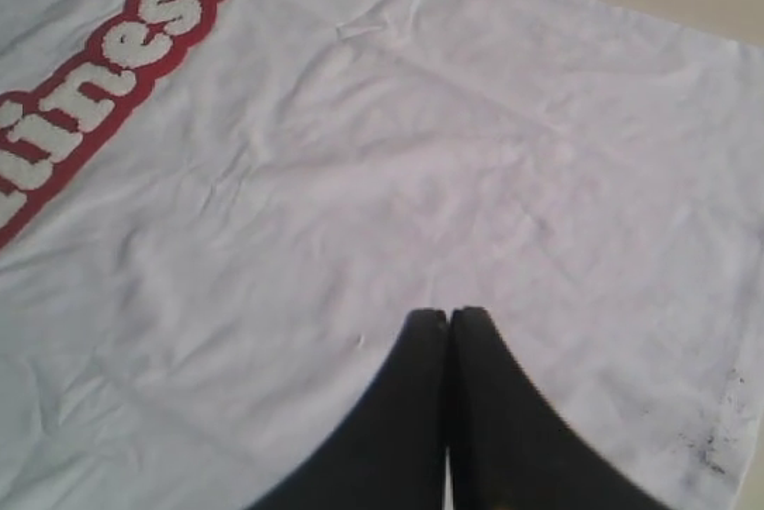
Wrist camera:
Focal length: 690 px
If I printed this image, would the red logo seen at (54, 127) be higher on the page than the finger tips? Yes.
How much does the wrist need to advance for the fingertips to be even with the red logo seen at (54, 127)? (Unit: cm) Estimated 31.8 cm.
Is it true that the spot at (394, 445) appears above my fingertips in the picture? No.
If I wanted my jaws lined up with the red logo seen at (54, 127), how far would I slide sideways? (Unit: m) Estimate: 0.240 m left.
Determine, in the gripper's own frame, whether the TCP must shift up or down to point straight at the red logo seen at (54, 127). Move down.
